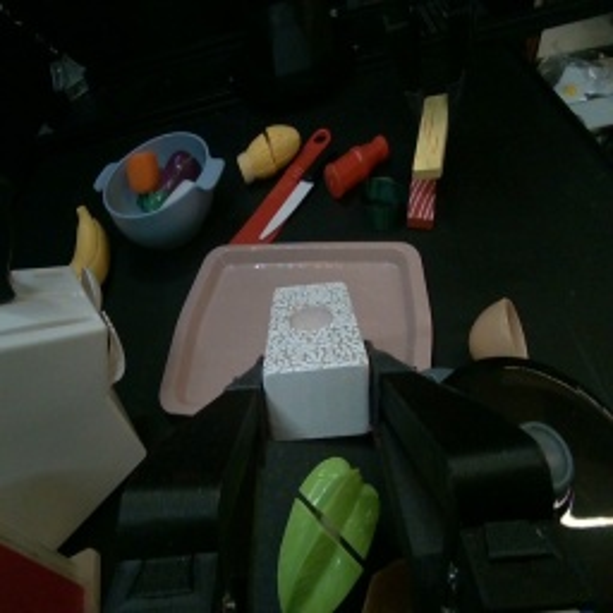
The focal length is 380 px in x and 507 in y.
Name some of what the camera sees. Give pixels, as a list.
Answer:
- pink tray (384, 300)

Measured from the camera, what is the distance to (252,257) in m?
0.393
